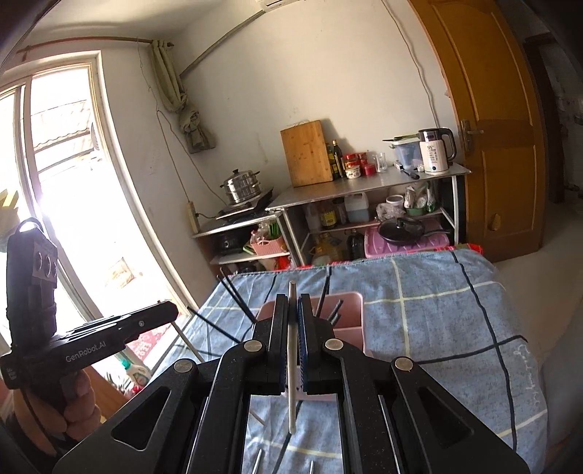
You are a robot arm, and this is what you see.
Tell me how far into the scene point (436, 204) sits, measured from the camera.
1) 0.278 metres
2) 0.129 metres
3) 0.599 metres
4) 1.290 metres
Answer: 4
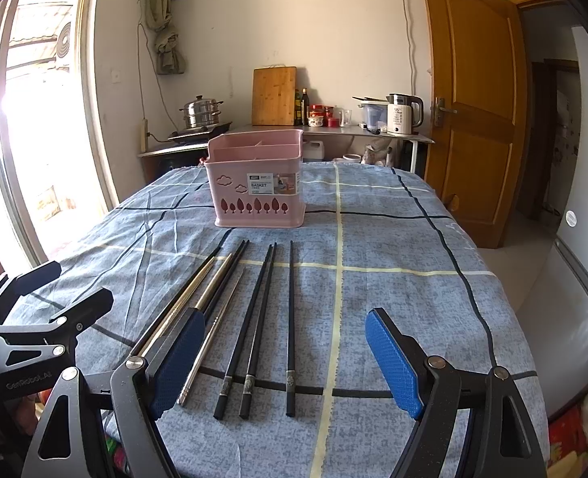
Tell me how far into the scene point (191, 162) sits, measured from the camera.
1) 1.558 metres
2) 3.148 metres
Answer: 1
